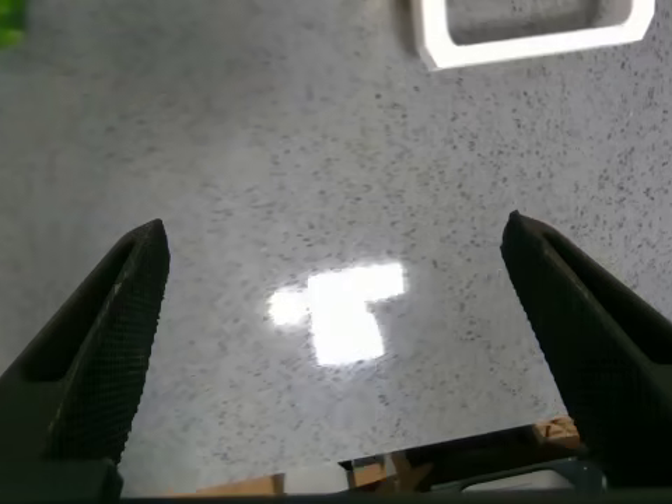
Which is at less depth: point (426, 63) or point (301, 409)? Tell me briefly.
Point (426, 63) and point (301, 409) differ in depth, and the closer of them is point (426, 63).
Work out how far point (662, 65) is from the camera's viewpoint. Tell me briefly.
The camera is separated from point (662, 65) by 0.347 m.
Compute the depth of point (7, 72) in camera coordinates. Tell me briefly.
Point (7, 72) sits 0.275 m from the camera.
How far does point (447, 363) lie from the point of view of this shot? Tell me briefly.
Point (447, 363) lies at roughly 0.373 m from the camera.
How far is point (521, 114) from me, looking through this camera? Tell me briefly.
From where the picture was taken, point (521, 114) is about 0.338 m away.
